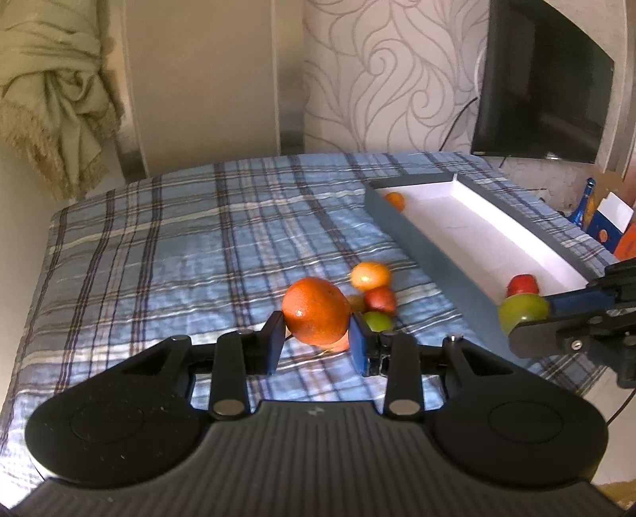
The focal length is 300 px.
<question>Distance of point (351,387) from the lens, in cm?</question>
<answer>20.3 cm</answer>
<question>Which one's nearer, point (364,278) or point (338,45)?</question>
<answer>point (364,278)</answer>
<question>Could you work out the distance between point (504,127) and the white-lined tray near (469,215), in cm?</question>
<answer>49.6 cm</answer>
